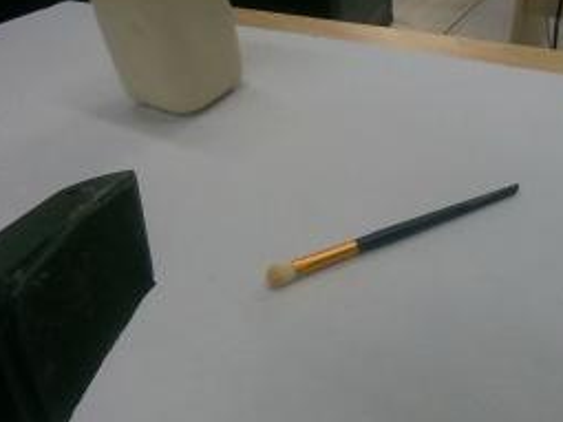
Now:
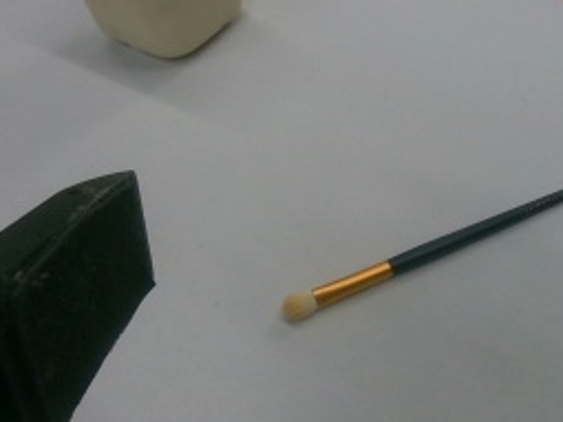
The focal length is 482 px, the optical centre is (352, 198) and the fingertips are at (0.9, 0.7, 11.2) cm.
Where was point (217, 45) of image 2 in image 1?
[221, 105]
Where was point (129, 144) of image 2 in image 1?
[142, 173]
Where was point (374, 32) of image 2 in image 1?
[351, 92]
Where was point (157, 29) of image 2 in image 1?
[174, 86]
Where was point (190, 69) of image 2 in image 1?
[198, 122]
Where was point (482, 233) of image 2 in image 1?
[435, 220]
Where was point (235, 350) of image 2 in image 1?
[224, 310]
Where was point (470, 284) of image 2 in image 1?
[424, 257]
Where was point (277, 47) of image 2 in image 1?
[270, 104]
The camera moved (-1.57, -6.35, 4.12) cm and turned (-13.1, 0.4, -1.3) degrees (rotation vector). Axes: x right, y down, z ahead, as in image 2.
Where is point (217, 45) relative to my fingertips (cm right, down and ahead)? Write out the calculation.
Match in image 1: (221, 105)
Lens distortion: small
With the camera's turn undone = (221, 105) rotated by (13.1, -0.4, 1.3) degrees = (211, -20)
Shift in y = -20 - 45 = -65 px
Pixels from centre = -20 - 198 = -218 px
Depth = (focal length * move down - pixels from centre * move ahead) / shift = (482 * (-6.35) - (-218) * 4.12) / (-65) = (-3060.7 - (-898.16)) / (-65) = -2162.54 / (-65) = 33.3 cm
Right of the camera = (x - centre x) * depth / focal length = (217 - 352) * 33.3 / 482 = -9.3 cm
Down from the camera = (y - centre y) * depth / focal length = (45 - 198) * 33.3 / 482 = -10.6 cm
From the fingertips = (right, down, depth) - fingertips = (-9.3, -10.6, 33.3) - (0.9, 0.7, 11.2) = (-10.2, -11.3, 22.1) cm
Is that point where the fingertips would close? no
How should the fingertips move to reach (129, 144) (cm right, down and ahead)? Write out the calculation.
Match in image 1: (142, 173)
Lens distortion: small
With the camera's turn undone = (142, 173) rotated by (13.1, -0.4, 1.3) degrees = (131, 54)
Shift in y = 54 - 144 = -90 px
Pixels from centre = 54 - 198 = -144 px
Depth = (focal length * move down - pixels from centre * move ahead) / shift = (482 * (-6.35) - (-144) * 4.12) / (-90) = (-3060.7 - (-593.28)) / (-90) = -2467.42 / (-90) = 27.4 cm
Right of the camera = (x - centre x) * depth / focal length = (129 - 352) * 27.4 / 482 = -12.7 cm
Down from the camera = (y - centre y) * depth / focal length = (144 - 198) * 27.4 / 482 = -3.1 cm
From the fingertips = (right, down, depth) - fingertips = (-12.7, -3.1, 27.4) - (0.9, 0.7, 11.2) = (-13.6, -3.8, 16.2) cm
Is that point where the fingertips would close? no
